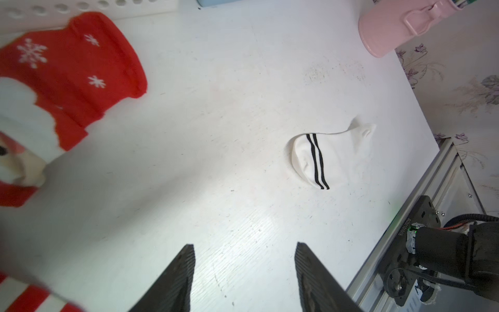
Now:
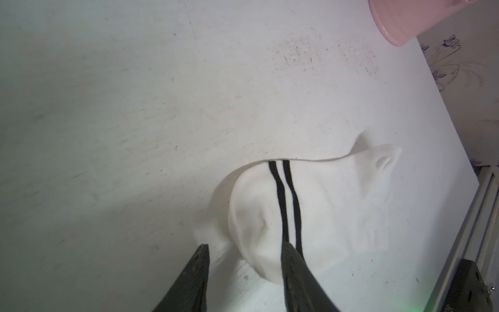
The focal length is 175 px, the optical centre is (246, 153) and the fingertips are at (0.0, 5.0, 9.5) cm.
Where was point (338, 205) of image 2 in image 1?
[342, 157]
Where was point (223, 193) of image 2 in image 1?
[287, 149]
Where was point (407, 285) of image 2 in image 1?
[382, 204]
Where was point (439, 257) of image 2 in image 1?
[405, 192]
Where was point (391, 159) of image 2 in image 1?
[370, 131]
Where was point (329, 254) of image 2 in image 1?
[338, 180]
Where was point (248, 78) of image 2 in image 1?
[293, 91]
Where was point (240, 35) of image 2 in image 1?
[287, 68]
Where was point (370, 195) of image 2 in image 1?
[359, 152]
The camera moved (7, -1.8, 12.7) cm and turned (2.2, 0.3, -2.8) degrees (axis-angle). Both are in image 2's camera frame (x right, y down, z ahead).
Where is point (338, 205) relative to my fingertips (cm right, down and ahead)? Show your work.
Same point in image 1: (342, 157)
Lens distortion: small, but non-square pixels can throw off triangulation
Depth ≈ 15.0 cm
Right of the camera ≈ 7.9 cm
Down from the camera ≈ 4.2 cm
From the fingertips = (right, down, depth) − fingertips = (7.9, 4.2, 15.0) − (0.0, 5.0, 9.5) = (7.9, -0.8, 5.5) cm
Would the fingertips close on that exact spot? no
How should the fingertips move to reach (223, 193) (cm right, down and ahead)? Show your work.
Same point in image 1: (287, 149)
Lens distortion: small
Without the rotation = (287, 149) rotated by (-2.2, -0.3, 2.8) degrees = (286, 158)
Shift in x = 286 − 223 = 63 px
Pixels from centre = 286 − 246 = 40 px
Depth = (focal length × move right − pixels from centre × move ahead) ÷ shift = (175 × 7 − 40 × 12.7) ÷ 63 = (1225 − 508) ÷ 63 = 717 ÷ 63 = 11.4 cm
Right of the camera ≈ -1.5 cm
Down from the camera ≈ 2.4 cm
From the fingertips = (right, down, depth) − fingertips = (-1.5, 2.4, 11.4) − (0.0, 5.0, 9.5) = (-1.5, -2.6, 1.9) cm
Would the fingertips close on that exact spot? no
